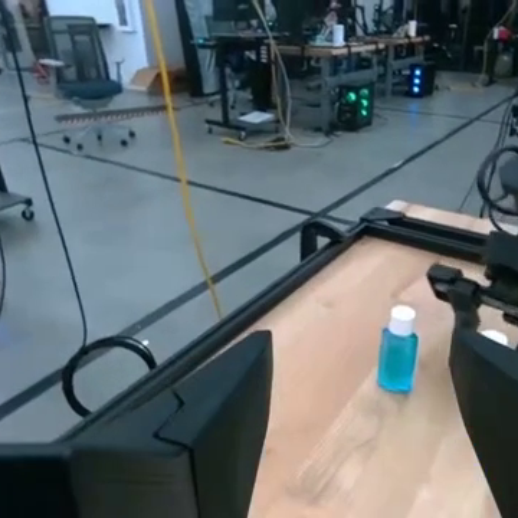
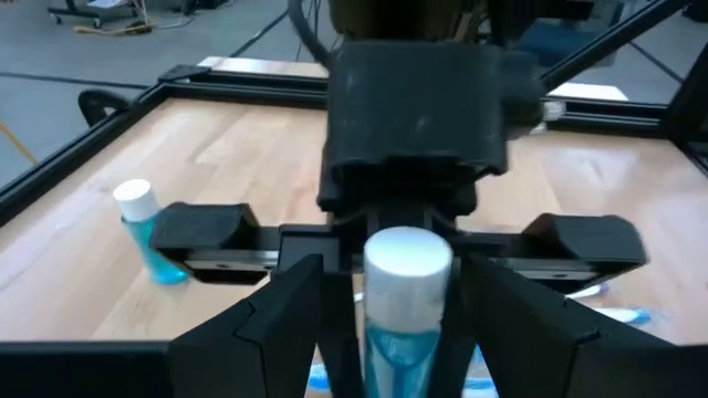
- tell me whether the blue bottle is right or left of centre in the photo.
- left
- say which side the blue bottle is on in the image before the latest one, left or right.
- right
